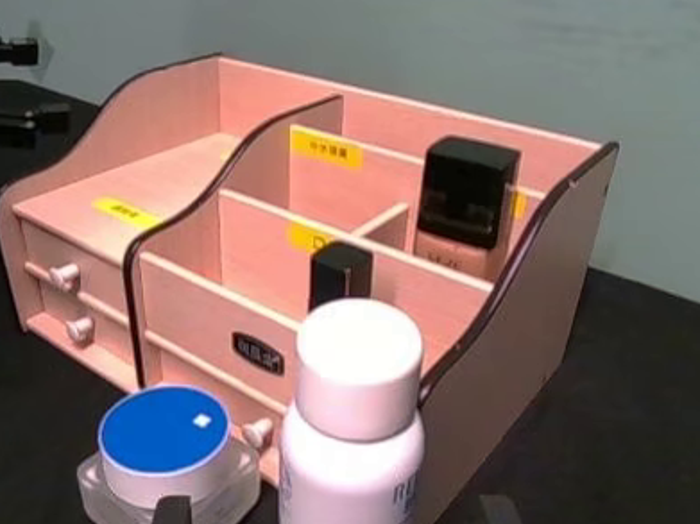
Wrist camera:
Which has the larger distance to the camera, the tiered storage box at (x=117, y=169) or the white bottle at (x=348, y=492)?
The tiered storage box is deeper.
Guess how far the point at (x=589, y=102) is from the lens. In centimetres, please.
Estimated at 50.8 centimetres.
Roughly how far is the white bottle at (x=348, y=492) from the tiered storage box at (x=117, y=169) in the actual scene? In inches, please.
approx 12.5 inches
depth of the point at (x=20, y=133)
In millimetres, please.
The point at (x=20, y=133) sits about 428 millimetres away.
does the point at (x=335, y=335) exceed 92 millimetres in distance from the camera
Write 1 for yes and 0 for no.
1
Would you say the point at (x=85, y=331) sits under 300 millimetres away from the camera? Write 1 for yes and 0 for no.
0
